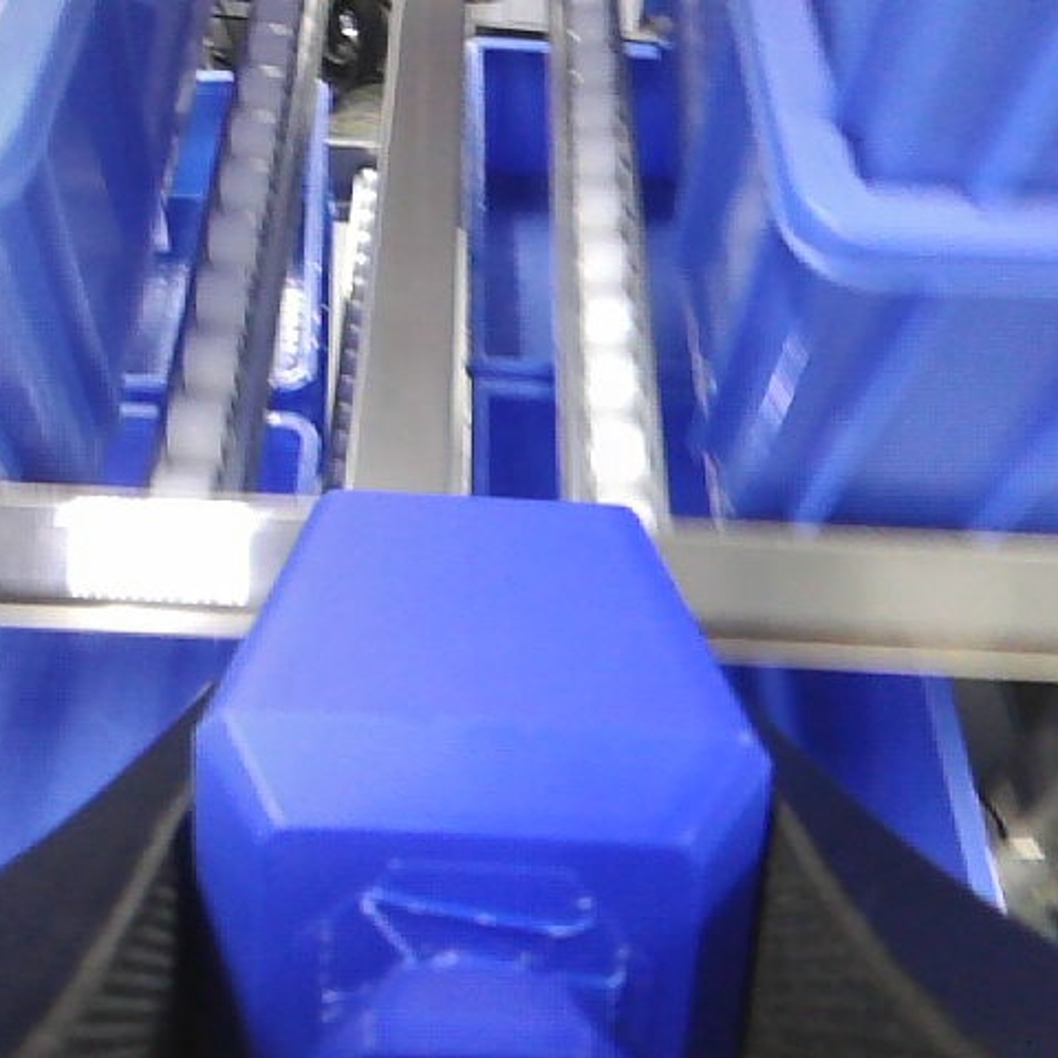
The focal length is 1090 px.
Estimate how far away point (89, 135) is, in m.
0.373
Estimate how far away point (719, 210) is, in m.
0.424
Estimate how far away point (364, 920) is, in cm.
8.0
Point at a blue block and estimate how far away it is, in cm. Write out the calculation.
Location: (494, 783)
Endpoints: (199, 775), (768, 775)
Span in the image = 768 - 199 = 569 px
True span ~ 4.4 cm
Distance = focal length * true span / span in the image = 1090 * 4.4 / 569 = 8.4 cm
